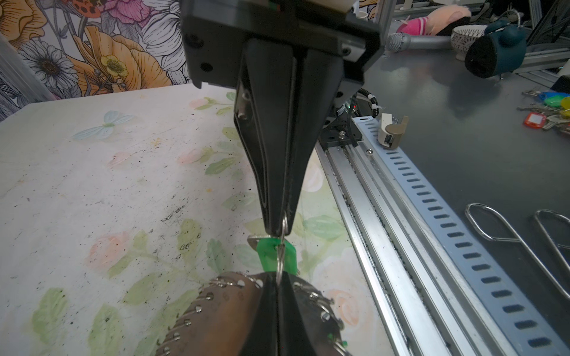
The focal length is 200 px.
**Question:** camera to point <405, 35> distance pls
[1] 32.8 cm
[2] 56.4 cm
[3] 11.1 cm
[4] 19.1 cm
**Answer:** [2] 56.4 cm

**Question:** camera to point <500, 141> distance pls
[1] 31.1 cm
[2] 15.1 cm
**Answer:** [1] 31.1 cm

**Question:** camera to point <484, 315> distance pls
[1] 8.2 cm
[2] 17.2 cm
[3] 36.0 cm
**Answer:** [2] 17.2 cm

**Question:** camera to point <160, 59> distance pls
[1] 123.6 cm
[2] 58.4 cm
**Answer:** [2] 58.4 cm

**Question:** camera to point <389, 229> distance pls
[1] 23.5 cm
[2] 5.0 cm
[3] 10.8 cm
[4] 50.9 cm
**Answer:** [1] 23.5 cm

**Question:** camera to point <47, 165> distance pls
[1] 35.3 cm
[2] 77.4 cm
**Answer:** [1] 35.3 cm

